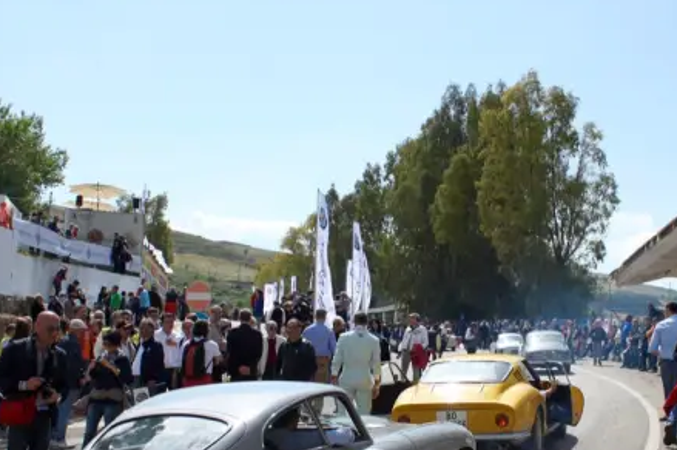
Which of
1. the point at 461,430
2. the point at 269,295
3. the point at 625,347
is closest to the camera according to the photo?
the point at 461,430

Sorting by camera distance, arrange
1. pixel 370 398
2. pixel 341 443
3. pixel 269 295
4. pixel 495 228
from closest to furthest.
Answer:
pixel 341 443 < pixel 370 398 < pixel 269 295 < pixel 495 228

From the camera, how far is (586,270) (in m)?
60.6

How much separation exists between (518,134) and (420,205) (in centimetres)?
1082

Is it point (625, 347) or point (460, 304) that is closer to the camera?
point (625, 347)

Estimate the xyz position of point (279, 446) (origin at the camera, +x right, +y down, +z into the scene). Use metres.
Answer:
(-0.36, 1.37, 6.42)

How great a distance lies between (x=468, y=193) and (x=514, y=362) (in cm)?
5305

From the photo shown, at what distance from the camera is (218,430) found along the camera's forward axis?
6.25 metres

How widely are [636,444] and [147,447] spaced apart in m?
8.86

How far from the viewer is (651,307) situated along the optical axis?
37.4 meters

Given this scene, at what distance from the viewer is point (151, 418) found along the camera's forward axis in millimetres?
6617

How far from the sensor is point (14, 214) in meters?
37.7

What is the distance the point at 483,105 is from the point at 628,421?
51005mm

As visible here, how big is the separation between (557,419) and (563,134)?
160ft

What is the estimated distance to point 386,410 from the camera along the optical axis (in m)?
16.3

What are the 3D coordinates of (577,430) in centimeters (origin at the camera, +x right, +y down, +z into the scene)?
(351, 302, 1501)

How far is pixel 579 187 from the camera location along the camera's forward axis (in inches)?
2344

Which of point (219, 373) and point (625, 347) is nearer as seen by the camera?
point (219, 373)

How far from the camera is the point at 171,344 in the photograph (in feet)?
48.4

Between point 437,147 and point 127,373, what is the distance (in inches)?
2300

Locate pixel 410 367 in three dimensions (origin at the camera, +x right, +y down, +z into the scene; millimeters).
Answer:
(1884, 3706, 26899)

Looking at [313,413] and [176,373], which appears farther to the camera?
[176,373]

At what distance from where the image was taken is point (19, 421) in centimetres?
780
